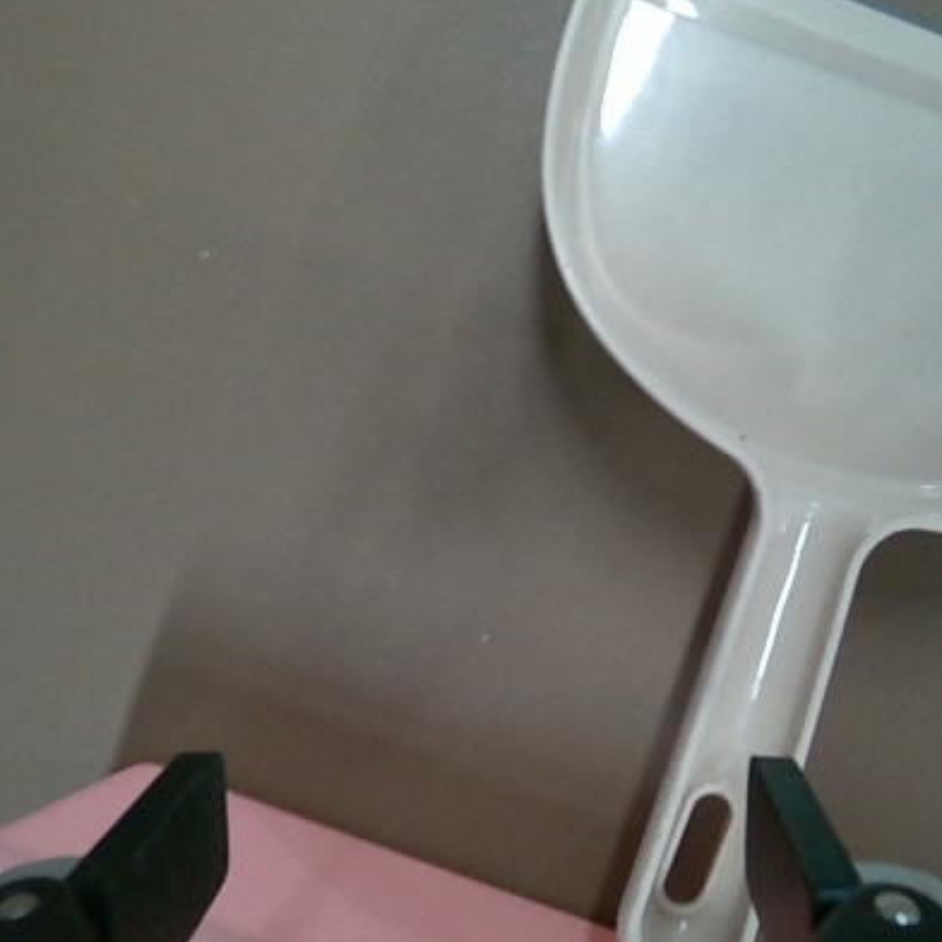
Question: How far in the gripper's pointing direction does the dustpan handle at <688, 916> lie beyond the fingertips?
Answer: Around 6.1 cm to go.

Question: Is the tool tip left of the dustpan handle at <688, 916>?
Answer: Yep

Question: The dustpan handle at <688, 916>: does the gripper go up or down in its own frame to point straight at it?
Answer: You'd move down.

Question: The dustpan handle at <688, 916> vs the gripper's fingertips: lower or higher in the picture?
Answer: In the picture, the dustpan handle at <688, 916> appears lower than the gripper's fingertips.

